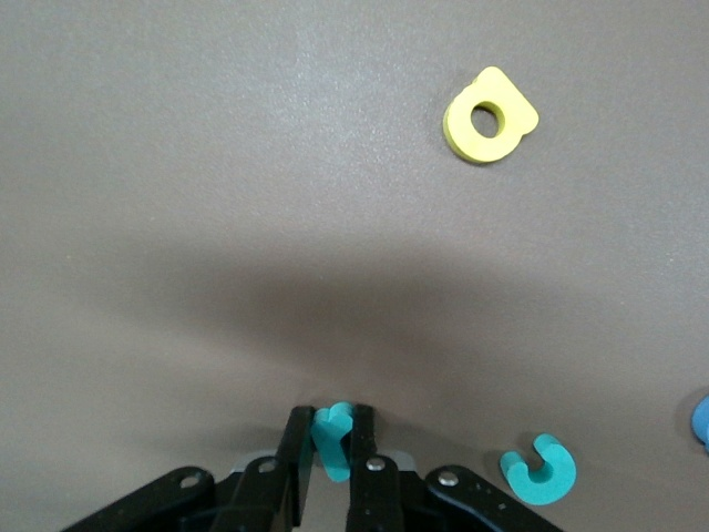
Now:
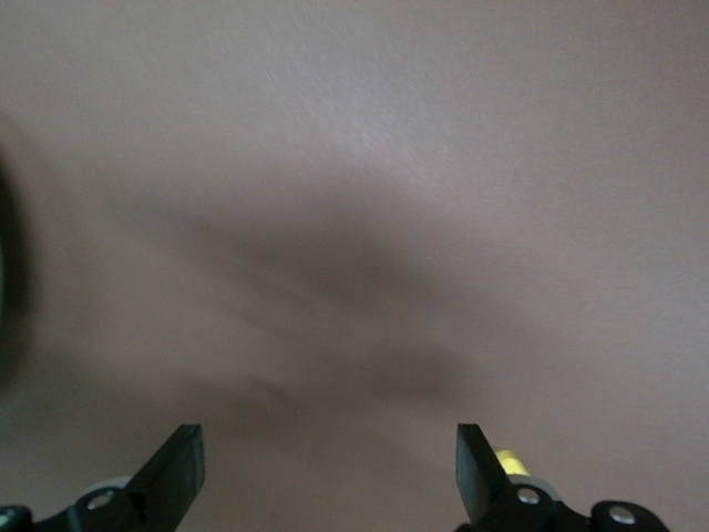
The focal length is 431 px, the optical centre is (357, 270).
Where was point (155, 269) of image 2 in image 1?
out of view
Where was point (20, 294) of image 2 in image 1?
out of view
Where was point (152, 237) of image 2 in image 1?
out of view
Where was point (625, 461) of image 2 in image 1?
[685, 66]
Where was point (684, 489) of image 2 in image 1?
out of view
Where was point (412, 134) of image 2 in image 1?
out of view
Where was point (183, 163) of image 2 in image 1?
out of view
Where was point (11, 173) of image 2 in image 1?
out of view
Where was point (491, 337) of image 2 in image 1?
out of view
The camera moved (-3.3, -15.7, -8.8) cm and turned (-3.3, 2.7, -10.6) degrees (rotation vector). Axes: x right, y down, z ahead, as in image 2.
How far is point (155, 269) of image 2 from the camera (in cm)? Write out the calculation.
Same point in image 1: out of view, so can't triangulate
Depth by eye ≈ 19.9 cm
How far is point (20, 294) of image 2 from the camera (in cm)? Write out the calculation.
Same point in image 1: out of view, so can't triangulate
Depth by eye ≈ 19.9 cm
